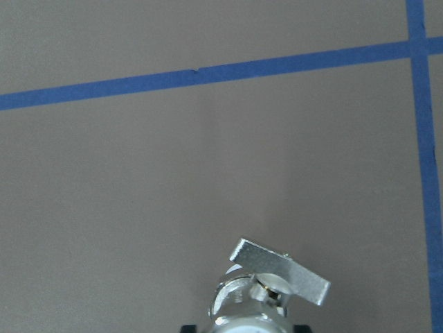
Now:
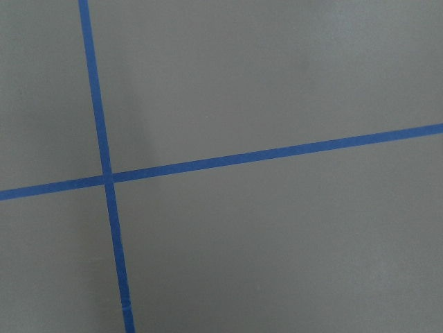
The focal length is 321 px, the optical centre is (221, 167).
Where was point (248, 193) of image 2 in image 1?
out of view
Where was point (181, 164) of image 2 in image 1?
out of view
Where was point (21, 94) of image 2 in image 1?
out of view
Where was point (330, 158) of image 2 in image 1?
out of view
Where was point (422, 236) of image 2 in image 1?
out of view
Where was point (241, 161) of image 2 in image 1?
out of view
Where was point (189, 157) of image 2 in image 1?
out of view
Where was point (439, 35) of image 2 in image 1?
out of view
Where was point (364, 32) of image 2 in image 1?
out of view
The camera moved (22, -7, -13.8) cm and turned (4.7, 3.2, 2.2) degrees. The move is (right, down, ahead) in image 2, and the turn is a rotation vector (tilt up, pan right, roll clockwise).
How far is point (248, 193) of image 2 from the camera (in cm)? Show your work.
Match in image 1: out of view, so can't triangulate
Depth ≈ 34.0 cm
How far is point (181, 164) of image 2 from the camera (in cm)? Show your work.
Match in image 1: out of view, so can't triangulate
Depth ≈ 34.1 cm
